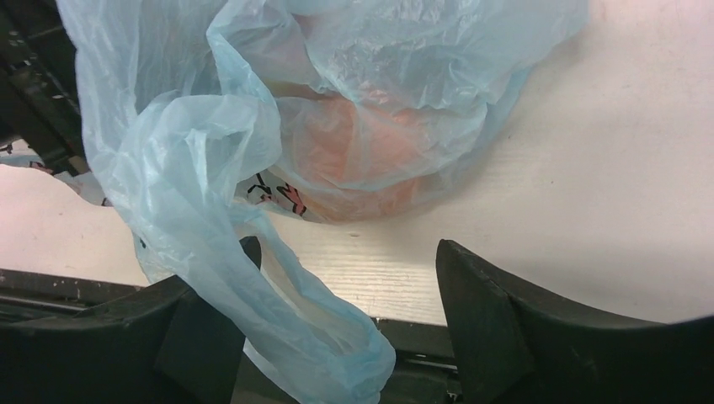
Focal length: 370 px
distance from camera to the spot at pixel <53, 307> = 379 millimeters
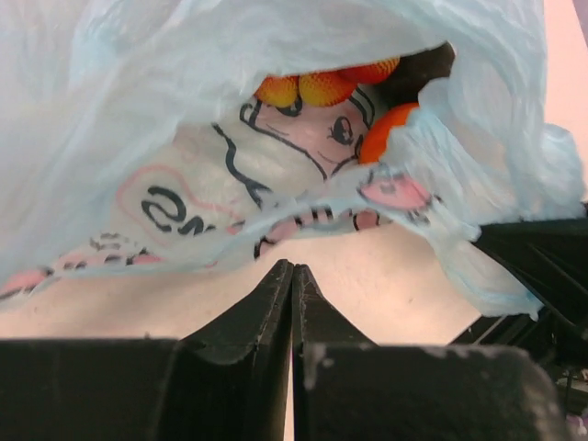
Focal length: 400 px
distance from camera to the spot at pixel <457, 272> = 267 millimeters
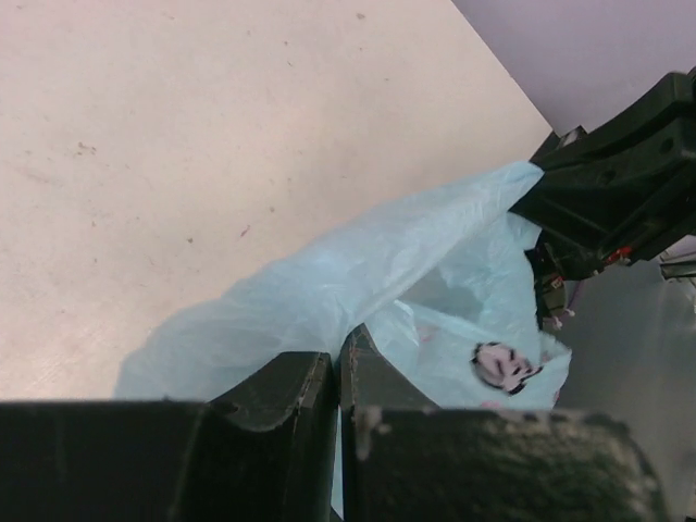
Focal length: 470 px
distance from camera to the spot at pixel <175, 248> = 462 millimeters
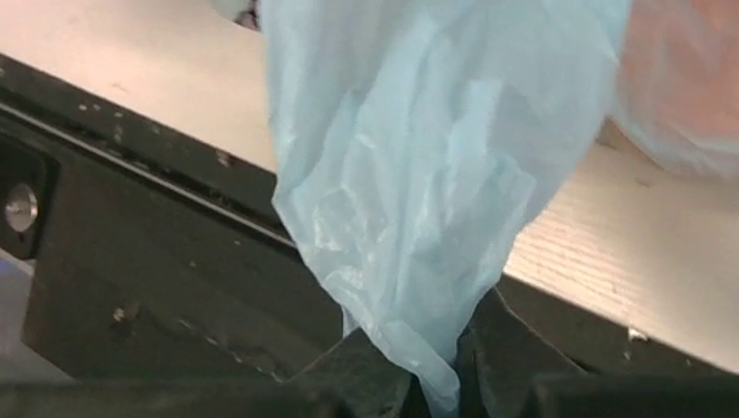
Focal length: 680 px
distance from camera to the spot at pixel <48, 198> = 454 millimeters
